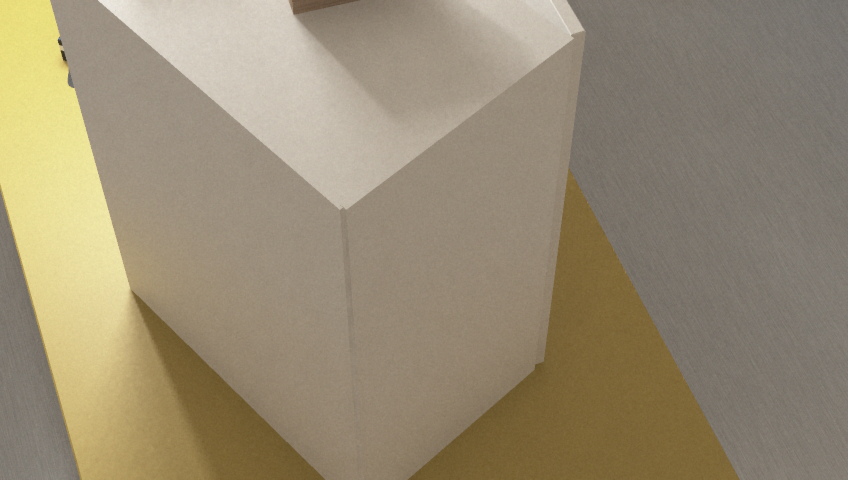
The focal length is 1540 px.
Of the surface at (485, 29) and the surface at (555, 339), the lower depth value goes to the surface at (485, 29).
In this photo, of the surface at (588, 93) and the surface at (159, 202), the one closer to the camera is the surface at (159, 202).
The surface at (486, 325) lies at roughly 5.2 feet from the camera.
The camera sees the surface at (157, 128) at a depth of 4.7 feet.
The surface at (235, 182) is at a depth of 4.4 feet.
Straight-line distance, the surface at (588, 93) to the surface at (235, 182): 5.7 feet.
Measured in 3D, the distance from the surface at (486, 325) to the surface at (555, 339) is 0.8 feet.
